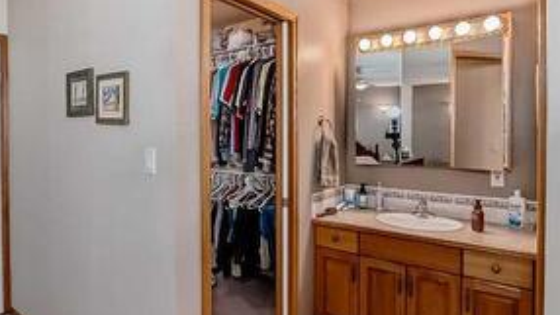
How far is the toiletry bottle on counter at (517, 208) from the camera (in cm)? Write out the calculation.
Edge pixels: (516, 189), (516, 228)
Real span ≈ 21.5 cm
Span in the image = 228 − 189 = 39 px
Focal length ≈ 370 px
Depth = focal length × real span ÷ span in the image = 370 × 21.5 ÷ 39 = 204.0 cm
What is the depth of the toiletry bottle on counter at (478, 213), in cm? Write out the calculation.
Edge pixels: (478, 198), (477, 232)
Real span ≈ 18.7 cm
Span in the image = √((478 − 477)² + (232 − 198)²) = 34 px
Depth = focal length × real span ÷ span in the image = 370 × 18.7 ÷ 34 = 203.5 cm
